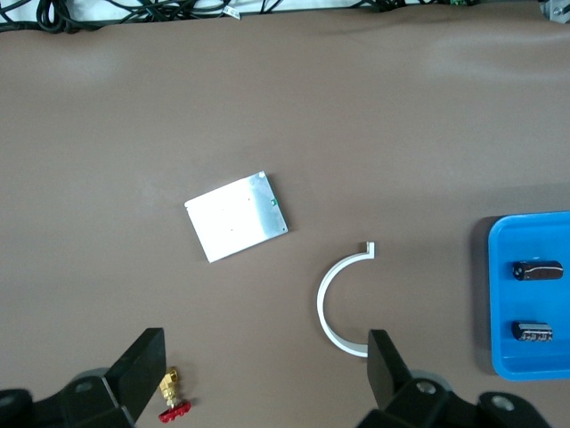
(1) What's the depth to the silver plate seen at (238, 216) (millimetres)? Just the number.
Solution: 521
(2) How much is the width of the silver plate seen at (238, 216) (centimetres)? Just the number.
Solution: 12.9
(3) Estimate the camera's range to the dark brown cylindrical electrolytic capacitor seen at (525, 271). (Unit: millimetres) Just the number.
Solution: 532
